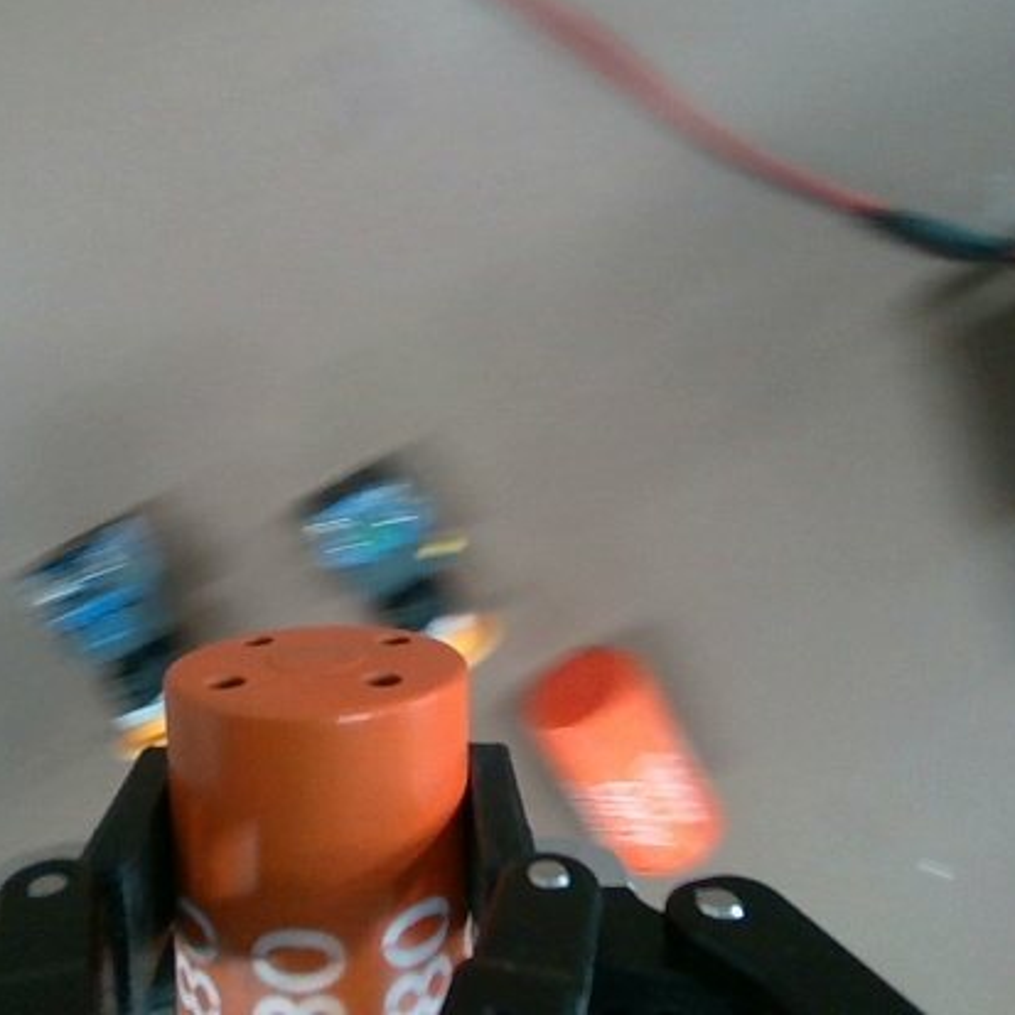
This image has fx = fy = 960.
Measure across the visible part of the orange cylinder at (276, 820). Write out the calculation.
Actual size ≈ 4.1 cm
Edge pixels: (173, 820), (460, 820)
Size in the image = 460 - 173 = 287 px
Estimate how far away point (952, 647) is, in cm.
41.5
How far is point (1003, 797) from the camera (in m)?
0.44
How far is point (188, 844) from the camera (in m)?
0.14
